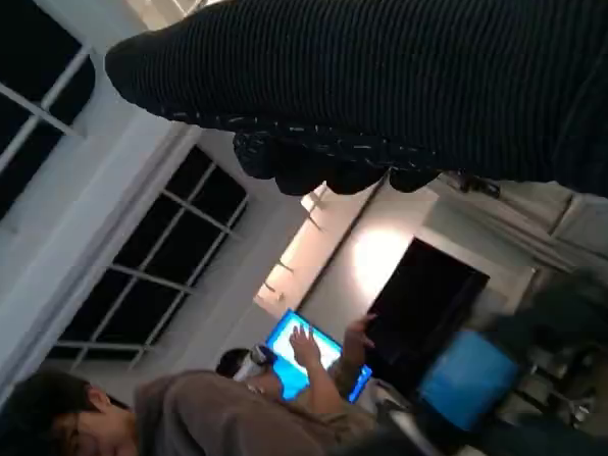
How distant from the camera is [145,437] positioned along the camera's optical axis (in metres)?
0.671

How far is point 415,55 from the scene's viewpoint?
2.54 inches

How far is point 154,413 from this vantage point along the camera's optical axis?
67.3 centimetres

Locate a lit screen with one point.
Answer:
(325,350)

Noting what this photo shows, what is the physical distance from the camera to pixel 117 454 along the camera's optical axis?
647 millimetres

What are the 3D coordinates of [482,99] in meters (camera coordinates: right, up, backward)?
(0.027, 0.020, -0.063)

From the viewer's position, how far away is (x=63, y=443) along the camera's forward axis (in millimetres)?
599

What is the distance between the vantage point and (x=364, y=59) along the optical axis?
67 mm

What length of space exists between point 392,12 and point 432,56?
10 millimetres

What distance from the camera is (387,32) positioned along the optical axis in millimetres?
66

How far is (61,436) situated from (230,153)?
1.509 meters

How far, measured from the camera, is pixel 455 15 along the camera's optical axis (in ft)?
0.208

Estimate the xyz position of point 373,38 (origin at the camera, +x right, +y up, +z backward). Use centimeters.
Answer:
(1.1, 3.1, -6.6)
